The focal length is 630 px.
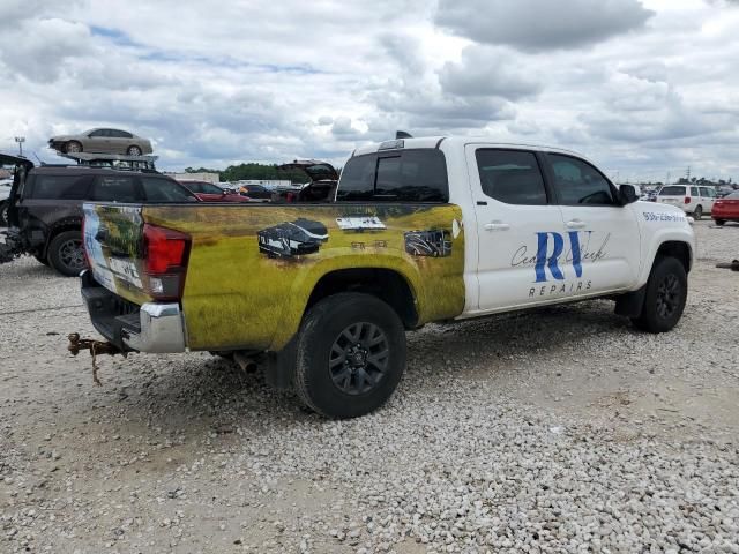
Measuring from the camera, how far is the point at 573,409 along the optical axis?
4383mm

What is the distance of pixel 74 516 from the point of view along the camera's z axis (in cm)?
310

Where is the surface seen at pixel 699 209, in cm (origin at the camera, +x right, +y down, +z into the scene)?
(1399, -287, 2684)

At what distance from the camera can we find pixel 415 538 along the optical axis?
9.46 feet

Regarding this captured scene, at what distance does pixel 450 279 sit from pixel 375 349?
0.74m

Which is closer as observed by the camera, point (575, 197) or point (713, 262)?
point (575, 197)

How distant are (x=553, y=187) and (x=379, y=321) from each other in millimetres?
2155

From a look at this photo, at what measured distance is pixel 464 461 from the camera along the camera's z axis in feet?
11.8

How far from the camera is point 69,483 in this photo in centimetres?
343

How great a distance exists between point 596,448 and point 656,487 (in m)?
0.49

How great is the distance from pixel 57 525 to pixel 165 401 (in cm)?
162

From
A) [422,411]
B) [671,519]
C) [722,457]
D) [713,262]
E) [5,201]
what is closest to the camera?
[671,519]

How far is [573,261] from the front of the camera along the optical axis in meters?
5.34

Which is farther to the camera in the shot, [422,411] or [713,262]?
[713,262]

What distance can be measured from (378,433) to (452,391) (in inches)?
37.9

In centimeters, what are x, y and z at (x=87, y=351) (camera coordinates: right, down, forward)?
(-264, 70, 591)

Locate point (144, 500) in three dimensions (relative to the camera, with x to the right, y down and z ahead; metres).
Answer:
(-1.15, 1.15, 3.24)

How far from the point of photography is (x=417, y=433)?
397 cm

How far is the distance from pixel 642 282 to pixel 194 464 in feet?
14.7

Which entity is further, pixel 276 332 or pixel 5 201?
pixel 5 201

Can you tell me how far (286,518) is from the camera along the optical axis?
10.1 feet

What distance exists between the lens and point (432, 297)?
4359 millimetres

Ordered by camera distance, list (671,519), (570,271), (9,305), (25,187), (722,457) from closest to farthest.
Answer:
(671,519)
(722,457)
(570,271)
(9,305)
(25,187)
